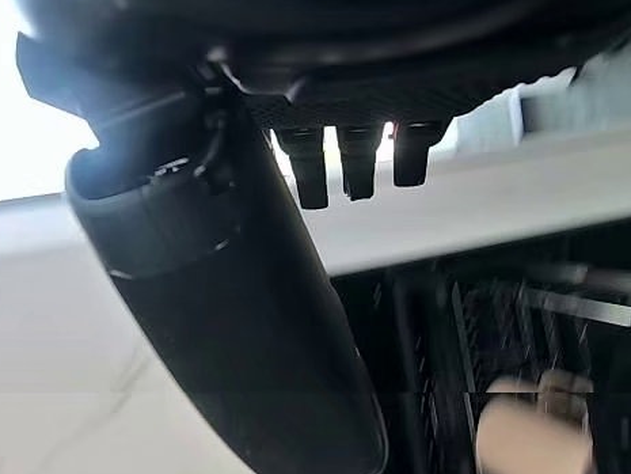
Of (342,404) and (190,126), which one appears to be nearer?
(190,126)

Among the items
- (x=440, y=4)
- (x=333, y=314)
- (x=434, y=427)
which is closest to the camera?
(x=440, y=4)

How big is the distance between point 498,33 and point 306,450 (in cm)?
7.8

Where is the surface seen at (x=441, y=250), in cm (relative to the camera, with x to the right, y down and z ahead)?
(14.8, 1.6, 48.4)

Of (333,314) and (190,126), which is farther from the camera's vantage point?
(333,314)

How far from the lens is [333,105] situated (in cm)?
7.0

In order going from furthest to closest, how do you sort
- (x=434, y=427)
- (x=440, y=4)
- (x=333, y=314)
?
(x=434, y=427) > (x=333, y=314) > (x=440, y=4)

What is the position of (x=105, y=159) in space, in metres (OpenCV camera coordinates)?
(-0.029, -0.011, 0.055)

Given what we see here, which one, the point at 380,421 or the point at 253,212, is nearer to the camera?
the point at 253,212

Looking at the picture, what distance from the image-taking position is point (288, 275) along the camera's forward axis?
6.5 cm

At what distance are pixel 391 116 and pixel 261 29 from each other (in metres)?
0.036

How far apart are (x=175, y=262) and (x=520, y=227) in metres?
0.517

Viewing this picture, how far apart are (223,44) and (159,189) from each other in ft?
0.066

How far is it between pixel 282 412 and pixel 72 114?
60mm

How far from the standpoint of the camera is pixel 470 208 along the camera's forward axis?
0.493m

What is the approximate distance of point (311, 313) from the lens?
2.75 inches

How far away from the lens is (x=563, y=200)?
513 millimetres

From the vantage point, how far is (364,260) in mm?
465

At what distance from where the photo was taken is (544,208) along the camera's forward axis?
0.509 meters

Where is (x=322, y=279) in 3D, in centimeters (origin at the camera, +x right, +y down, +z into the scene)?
(0.1, 0.8, 7.4)

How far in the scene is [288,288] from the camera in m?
0.066

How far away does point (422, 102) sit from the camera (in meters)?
0.068

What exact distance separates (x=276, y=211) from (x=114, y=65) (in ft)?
0.094
